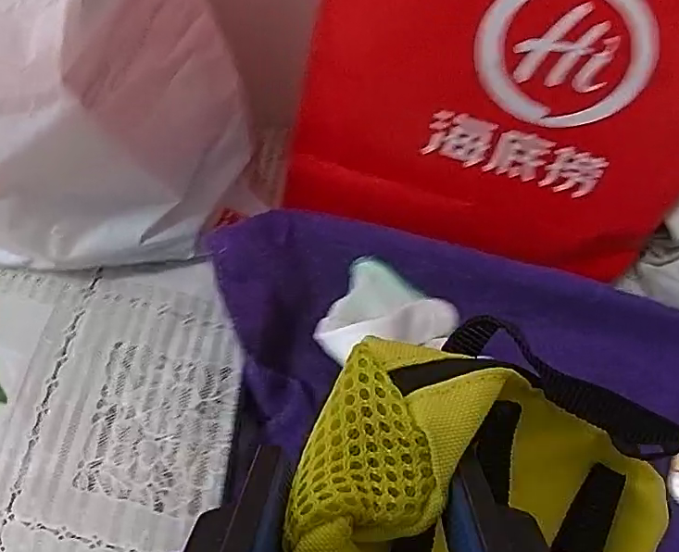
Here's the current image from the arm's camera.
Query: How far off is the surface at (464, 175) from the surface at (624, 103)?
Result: Approximately 3.7 in.
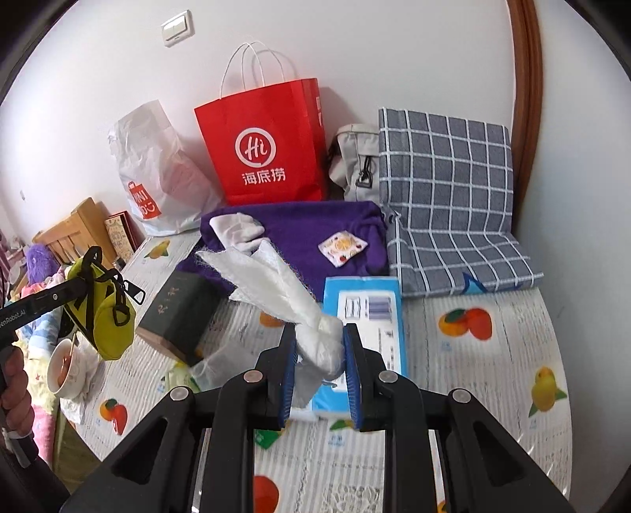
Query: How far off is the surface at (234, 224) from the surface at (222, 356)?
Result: Approximately 10.0 in.
